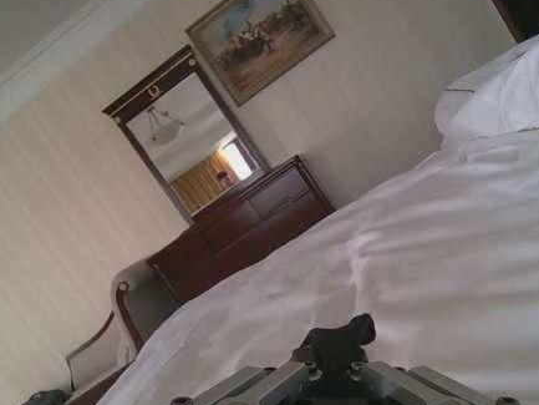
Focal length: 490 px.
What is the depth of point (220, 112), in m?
3.312
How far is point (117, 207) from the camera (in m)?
3.503
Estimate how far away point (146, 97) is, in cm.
328.6
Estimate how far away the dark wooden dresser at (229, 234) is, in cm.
310.4
